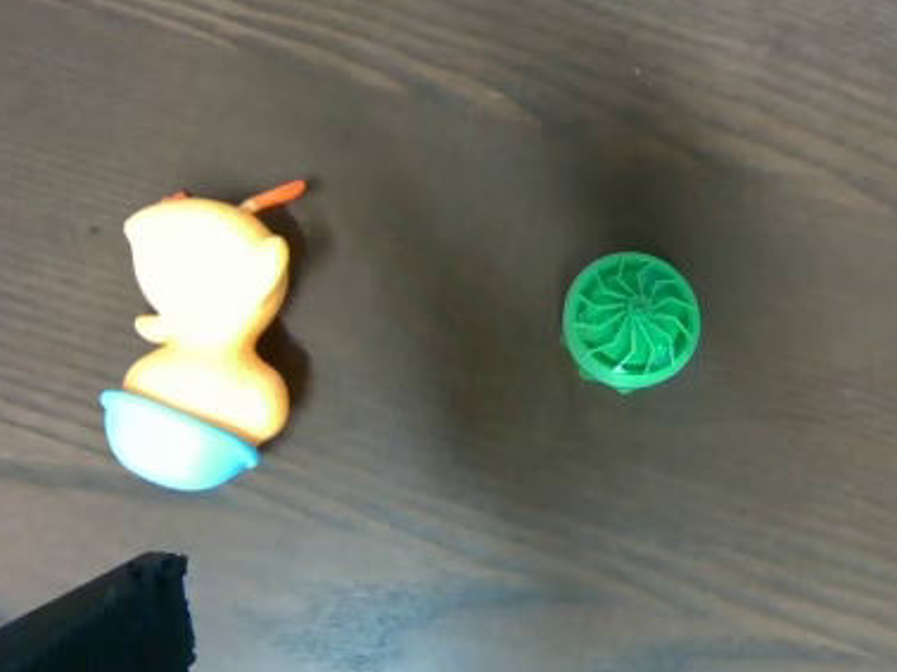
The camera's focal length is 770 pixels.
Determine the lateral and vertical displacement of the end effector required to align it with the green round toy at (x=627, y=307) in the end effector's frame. You'd move 3.0 centimetres right and 4.8 centimetres down.
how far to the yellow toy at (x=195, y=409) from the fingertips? Something like 19.3 centimetres.
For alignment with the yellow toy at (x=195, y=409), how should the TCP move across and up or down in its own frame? Go 11.4 centimetres left and 6.3 centimetres down.
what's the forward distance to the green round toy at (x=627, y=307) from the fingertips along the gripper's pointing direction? Around 18.9 centimetres to go.
